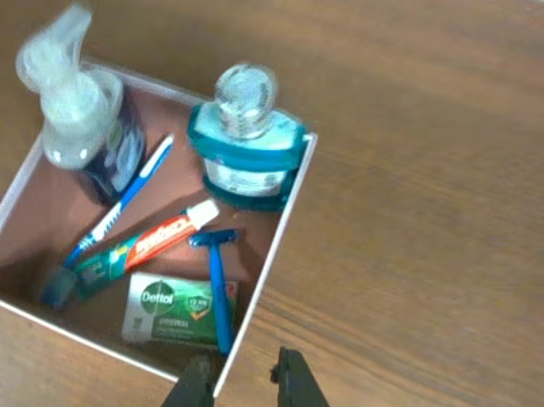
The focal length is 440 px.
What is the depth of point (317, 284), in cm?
38.5
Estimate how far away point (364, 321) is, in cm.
37.4
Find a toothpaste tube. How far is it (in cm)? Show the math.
Position in the image: (103, 268)
Endpoints: (80, 283), (213, 203)
Size in the image = √((213 − 80)² + (283 − 203)²) = 155 px
True size ≈ 13.9 cm
Distance from the camera = focal length × true size / size in the image = 440 × 13.9 / 155 = 39.5 cm
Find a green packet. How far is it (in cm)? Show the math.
Position in the image: (169, 302)
Endpoints: (128, 306), (213, 312)
Size in the image = √((213 − 128)² + (312 − 306)²) = 85 px
True size ≈ 6.9 cm
Distance from the camera = focal length × true size / size in the image = 440 × 6.9 / 85 = 35.7 cm
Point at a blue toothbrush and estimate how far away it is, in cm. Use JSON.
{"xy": [61, 283], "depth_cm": 39.2}
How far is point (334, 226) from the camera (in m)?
0.400
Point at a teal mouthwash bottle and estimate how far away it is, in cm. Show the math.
Position in the image: (248, 139)
Endpoints: (191, 116), (302, 155)
Size in the image = √((302 − 191)² + (155 − 116)²) = 118 px
True size ≈ 7.9 cm
Distance from the camera = focal length × true size / size in the image = 440 × 7.9 / 118 = 29.5 cm
